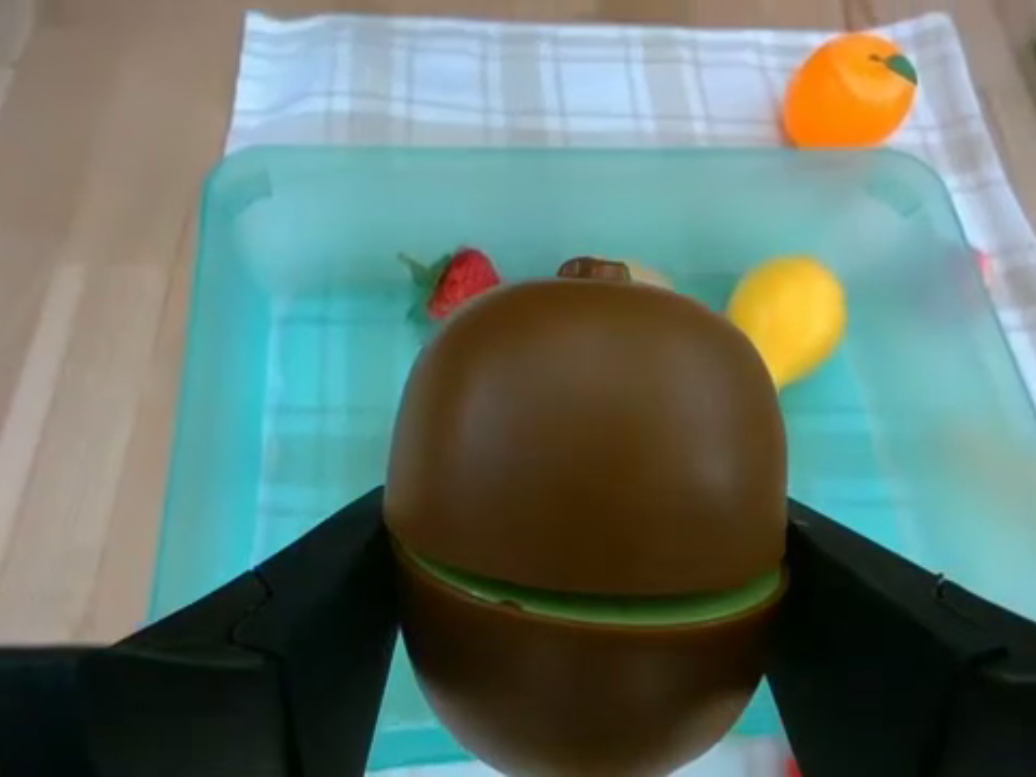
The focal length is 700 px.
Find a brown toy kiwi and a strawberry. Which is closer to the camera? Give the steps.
Brown toy kiwi: at (585, 493), depth ≈ 7.1 cm
Strawberry: at (456, 279), depth ≈ 25.7 cm
Depths: 7.1 < 25.7
Closer: brown toy kiwi
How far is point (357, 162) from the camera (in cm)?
23.6
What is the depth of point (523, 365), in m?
0.07
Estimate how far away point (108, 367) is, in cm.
26.8
